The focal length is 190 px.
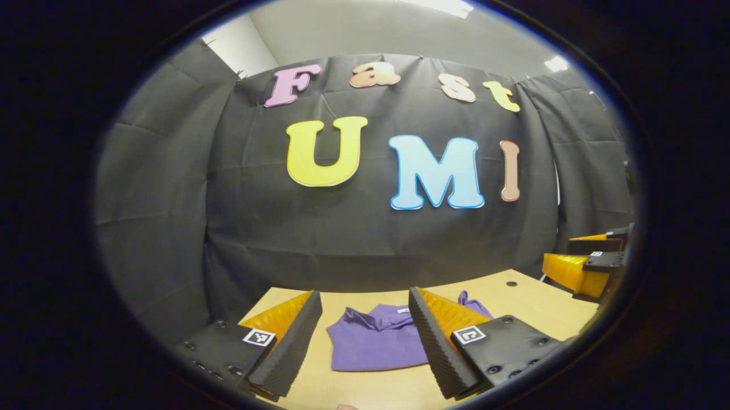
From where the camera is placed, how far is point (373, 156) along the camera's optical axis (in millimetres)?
695

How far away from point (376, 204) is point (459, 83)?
0.94 m

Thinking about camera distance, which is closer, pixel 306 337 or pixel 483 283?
pixel 306 337

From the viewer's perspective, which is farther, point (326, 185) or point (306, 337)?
point (326, 185)

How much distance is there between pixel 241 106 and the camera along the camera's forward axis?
2.615 feet

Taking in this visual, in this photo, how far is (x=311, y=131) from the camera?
2.404 feet

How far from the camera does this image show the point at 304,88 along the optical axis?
78.3 cm

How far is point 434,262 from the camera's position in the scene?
666 millimetres

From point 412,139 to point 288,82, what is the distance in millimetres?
890

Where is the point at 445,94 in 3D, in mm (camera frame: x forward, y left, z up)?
(697, -415, 674)

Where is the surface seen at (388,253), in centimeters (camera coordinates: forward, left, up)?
(67.0, -8.9, -19.3)

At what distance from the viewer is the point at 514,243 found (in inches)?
26.43

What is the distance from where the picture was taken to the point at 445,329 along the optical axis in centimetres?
6.7

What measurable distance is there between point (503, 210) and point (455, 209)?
0.947 ft

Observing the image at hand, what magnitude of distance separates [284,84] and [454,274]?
149.2cm

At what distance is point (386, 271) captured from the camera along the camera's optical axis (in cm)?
67.0

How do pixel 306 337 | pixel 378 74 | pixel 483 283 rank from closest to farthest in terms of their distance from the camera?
pixel 306 337 < pixel 483 283 < pixel 378 74
